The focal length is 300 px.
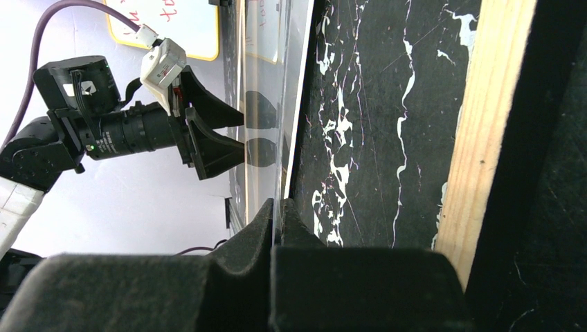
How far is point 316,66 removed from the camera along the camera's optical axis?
23.2 centimetres

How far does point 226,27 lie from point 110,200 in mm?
533

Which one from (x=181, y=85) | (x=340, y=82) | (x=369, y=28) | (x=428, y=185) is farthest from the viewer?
(x=181, y=85)

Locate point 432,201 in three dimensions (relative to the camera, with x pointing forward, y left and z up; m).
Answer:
(0.131, -0.061, -0.014)

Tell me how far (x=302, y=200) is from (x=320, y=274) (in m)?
0.25

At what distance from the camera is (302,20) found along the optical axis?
0.24 m

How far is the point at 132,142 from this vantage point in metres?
0.37

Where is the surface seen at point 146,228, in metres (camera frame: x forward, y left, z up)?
(0.829, 0.410, -0.165)

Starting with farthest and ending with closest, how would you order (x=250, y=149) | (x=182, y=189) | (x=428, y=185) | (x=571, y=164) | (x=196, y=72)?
(x=182, y=189) > (x=196, y=72) > (x=250, y=149) > (x=428, y=185) > (x=571, y=164)

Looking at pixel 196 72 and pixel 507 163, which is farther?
pixel 196 72

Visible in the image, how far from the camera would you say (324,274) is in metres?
0.03

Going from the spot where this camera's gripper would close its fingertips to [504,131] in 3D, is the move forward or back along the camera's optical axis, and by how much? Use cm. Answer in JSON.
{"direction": "back", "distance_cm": 6.4}

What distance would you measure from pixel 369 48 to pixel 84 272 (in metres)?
0.17

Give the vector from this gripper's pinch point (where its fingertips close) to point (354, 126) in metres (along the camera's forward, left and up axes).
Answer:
(0.038, -0.046, 0.044)

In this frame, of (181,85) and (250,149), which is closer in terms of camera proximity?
(181,85)

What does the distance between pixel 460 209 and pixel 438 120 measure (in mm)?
43

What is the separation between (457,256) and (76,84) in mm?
379

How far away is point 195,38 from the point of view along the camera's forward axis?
2.079 ft

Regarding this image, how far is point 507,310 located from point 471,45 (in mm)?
94

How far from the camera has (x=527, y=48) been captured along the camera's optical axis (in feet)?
0.26

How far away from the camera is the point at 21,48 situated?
63.7 cm

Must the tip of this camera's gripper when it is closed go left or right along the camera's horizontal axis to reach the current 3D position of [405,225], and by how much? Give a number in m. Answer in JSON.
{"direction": "right", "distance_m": 0.064}

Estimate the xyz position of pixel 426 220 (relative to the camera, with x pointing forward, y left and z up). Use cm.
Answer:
(13.6, -6.0, -2.3)

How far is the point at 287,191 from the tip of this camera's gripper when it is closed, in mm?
158

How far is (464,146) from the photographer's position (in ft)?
0.32

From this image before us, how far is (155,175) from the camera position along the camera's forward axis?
31.37 inches

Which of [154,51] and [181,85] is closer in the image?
[154,51]
